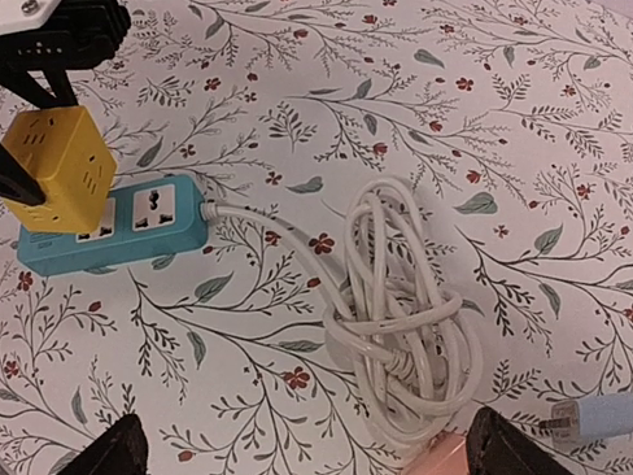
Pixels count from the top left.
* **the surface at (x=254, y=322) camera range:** 11.6in
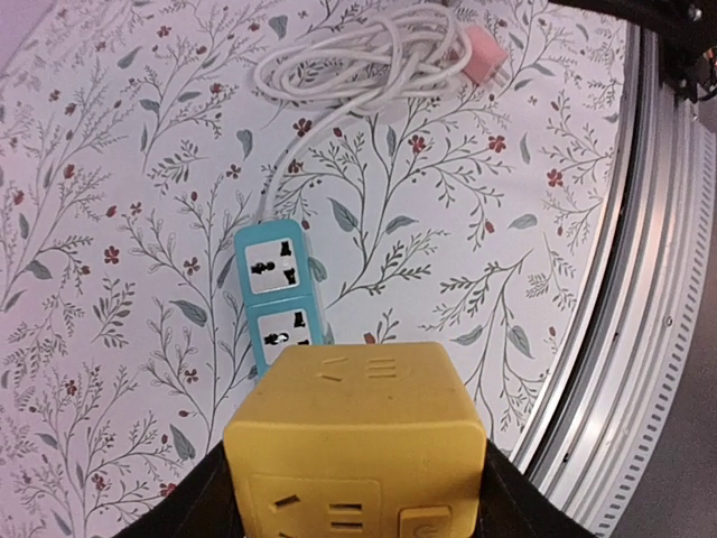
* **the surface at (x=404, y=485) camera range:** 2.9in
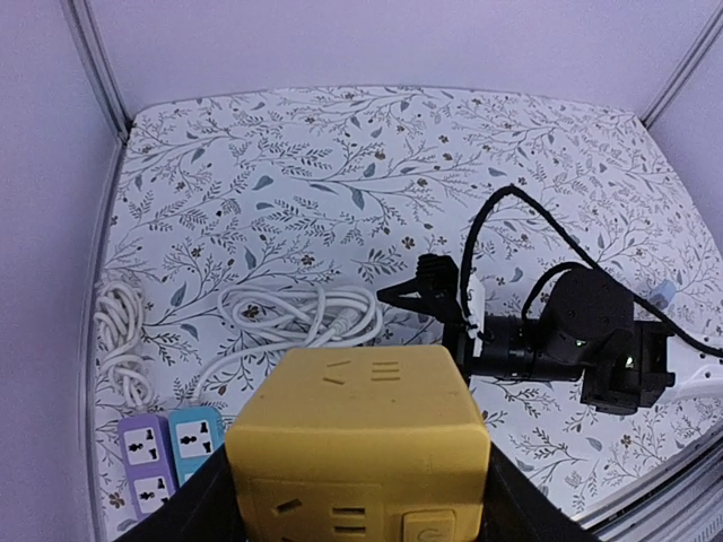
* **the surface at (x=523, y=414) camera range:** 15.5in
